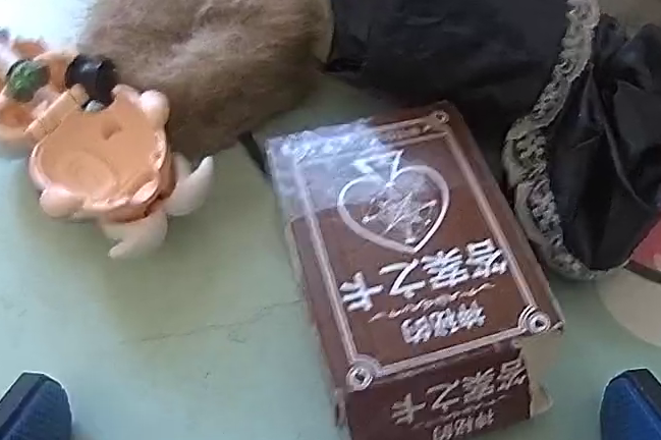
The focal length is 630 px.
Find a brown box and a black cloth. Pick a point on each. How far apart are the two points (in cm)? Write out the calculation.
Brown box: pixel (409, 280), depth ≈ 10.1 cm
Black cloth: pixel (501, 56), depth ≈ 11.7 cm
Gap across the image ≈ 4.5 cm
Depth gap = 11.7 - 10.1 = 1.6 cm
Total distance = √(gap across the image² + depth gap²) = √(4.5² + 1.6²) = 4.8 cm
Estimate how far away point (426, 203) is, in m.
0.110
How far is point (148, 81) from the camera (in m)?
0.128
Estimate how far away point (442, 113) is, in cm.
12.4
